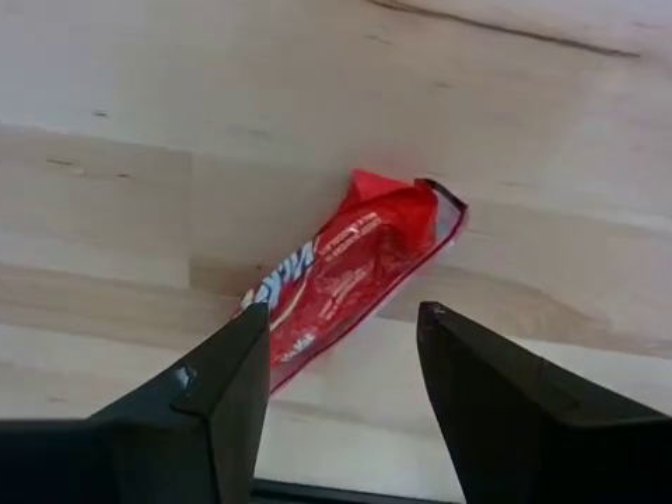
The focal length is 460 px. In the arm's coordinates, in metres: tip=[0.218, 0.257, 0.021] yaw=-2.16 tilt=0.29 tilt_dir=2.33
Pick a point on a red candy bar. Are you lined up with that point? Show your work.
Red candy bar: pixel (352, 275)
Where the gripper would land: (355, 295)
Error right in the picture ≈ -0.001 m
Error up in the picture ≈ 0.005 m
Picture right, in the arm's axes = (cos(yaw), sin(yaw)) = (cos(-2.16), sin(-2.16)) = (-0.556, -0.831)
Picture up, in the arm's axes = (-sin(yaw), cos(yaw)) = (0.831, -0.556)
Move = error right × picture right + error up × picture up = -0.001 × (-0.556, -0.831) + 0.005 × (0.831, -0.556) = (0.005, -0.002) m
Target = tip + move = (0.218, 0.257) + (0.005, -0.002) = (0.223, 0.255) m
Length of the move = √(0.005² + (-0.002)²) = 0.005 m
Lined up (within 0.02 m)? 0.005 < 0.02, so yes
